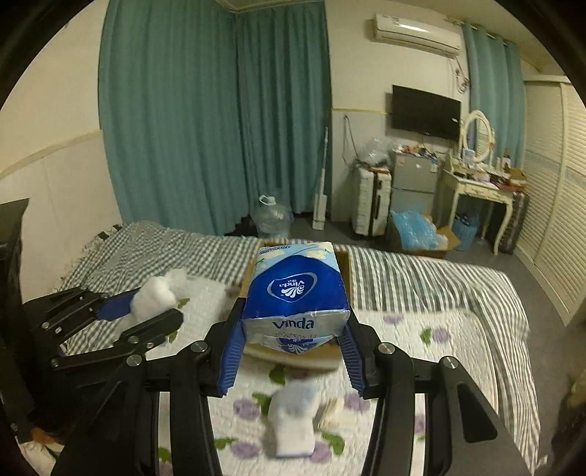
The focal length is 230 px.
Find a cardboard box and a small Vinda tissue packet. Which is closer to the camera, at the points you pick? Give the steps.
Cardboard box: pixel (393, 238), depth ~ 162.0 cm
Small Vinda tissue packet: pixel (297, 306), depth ~ 9.9 cm
Compare the depths: 9.9 < 162.0
Answer: small Vinda tissue packet
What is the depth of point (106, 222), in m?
0.73
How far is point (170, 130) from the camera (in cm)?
110.6
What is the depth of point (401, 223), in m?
1.49
